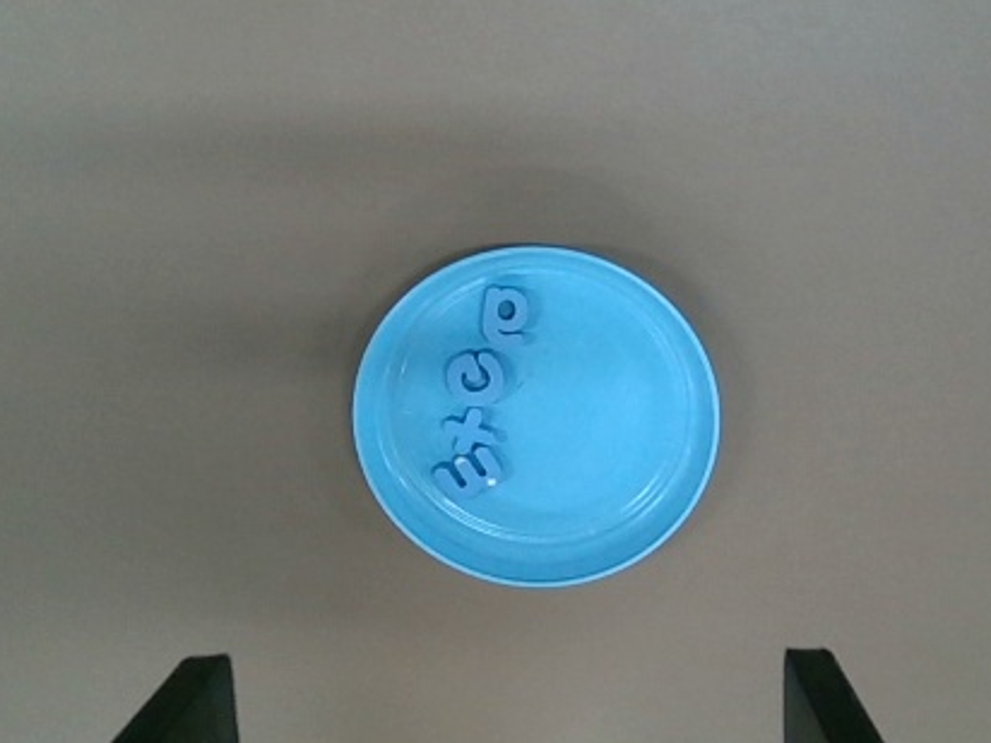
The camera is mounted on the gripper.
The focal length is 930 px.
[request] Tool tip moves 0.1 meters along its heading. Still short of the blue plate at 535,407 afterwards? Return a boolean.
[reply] true
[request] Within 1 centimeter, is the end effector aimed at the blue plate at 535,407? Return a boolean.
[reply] false
